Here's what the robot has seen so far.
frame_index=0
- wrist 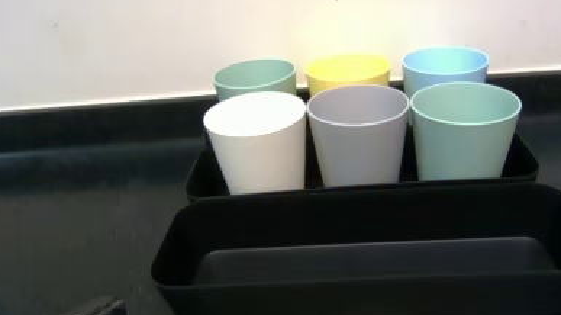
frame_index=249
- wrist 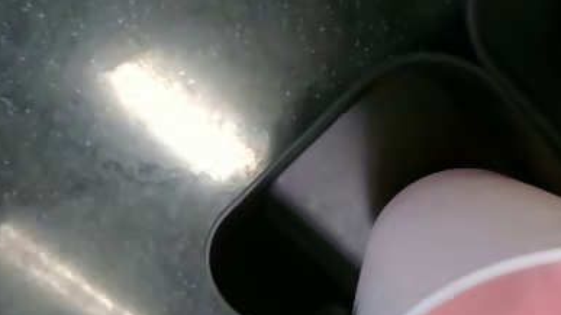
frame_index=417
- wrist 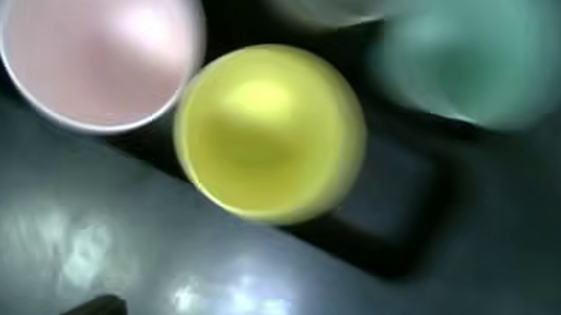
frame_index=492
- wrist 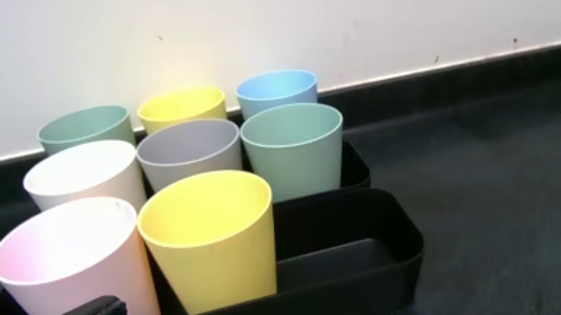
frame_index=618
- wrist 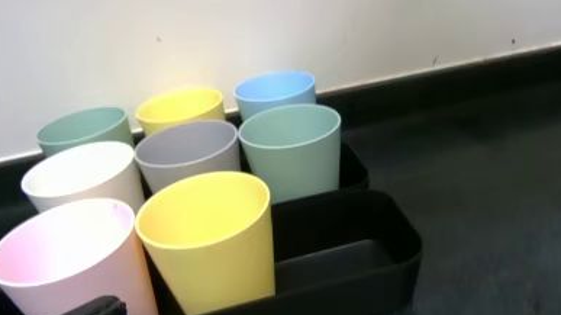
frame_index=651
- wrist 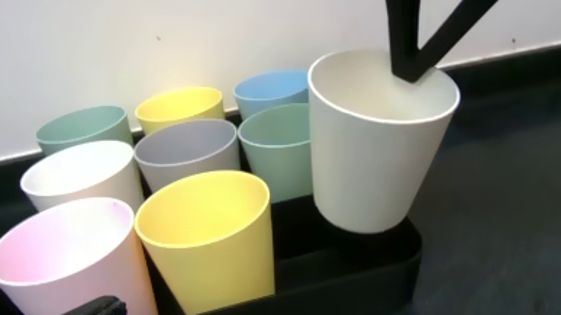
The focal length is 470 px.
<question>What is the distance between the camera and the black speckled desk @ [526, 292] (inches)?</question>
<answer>Close to 10.9 inches.</answer>
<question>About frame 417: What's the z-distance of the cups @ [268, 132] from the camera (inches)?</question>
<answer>It's about 8.1 inches away.</answer>
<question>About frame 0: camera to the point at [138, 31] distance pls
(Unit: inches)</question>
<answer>That's 19.0 inches.</answer>
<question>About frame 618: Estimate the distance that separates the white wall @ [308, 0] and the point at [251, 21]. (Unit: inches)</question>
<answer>Roughly 2.3 inches in a straight line.</answer>
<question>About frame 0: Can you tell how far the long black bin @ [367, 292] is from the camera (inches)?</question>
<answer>10.1 inches or so.</answer>
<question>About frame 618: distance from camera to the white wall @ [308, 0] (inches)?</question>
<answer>Its depth is about 18.1 inches.</answer>
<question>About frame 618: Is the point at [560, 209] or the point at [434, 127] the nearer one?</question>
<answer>The point at [560, 209], by the look of it.</answer>
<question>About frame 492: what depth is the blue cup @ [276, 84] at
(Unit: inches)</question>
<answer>That's 17.6 inches.</answer>
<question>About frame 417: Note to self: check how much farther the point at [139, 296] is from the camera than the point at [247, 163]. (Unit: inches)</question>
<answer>About 3.0 inches further away.</answer>
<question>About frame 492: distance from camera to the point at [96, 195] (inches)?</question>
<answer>The depth is 12.9 inches.</answer>
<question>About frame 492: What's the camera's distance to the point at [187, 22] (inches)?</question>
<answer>17.8 inches from the camera.</answer>
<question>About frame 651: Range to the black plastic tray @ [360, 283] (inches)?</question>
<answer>10.4 inches from the camera.</answer>
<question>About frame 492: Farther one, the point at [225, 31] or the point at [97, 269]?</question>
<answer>That would be the point at [225, 31].</answer>
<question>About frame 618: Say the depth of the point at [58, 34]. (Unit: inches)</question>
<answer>Maybe 17.4 inches.</answer>
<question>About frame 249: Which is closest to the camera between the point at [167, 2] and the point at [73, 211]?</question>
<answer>The closer one is the point at [167, 2].</answer>
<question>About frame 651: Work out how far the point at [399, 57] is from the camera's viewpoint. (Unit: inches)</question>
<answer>Approximately 9.6 inches.</answer>
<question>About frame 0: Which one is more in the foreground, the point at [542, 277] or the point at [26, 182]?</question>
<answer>The closer one is the point at [542, 277].</answer>
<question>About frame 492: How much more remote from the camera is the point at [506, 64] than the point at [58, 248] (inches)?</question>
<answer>The point at [506, 64] sits 8.7 inches further back.</answer>
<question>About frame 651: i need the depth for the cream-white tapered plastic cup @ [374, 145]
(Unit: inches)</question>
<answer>Depth: 8.6 inches.</answer>
